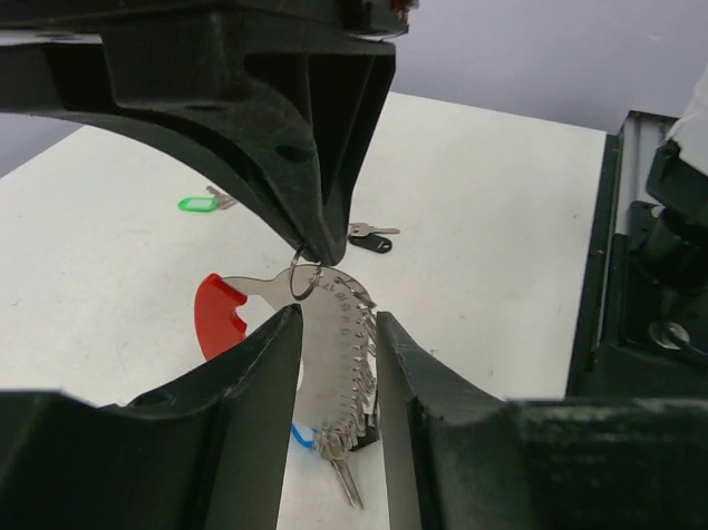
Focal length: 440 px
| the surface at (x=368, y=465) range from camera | 31.3 cm |
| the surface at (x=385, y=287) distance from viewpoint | 42.2 cm |
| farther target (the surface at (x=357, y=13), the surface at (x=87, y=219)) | the surface at (x=87, y=219) |
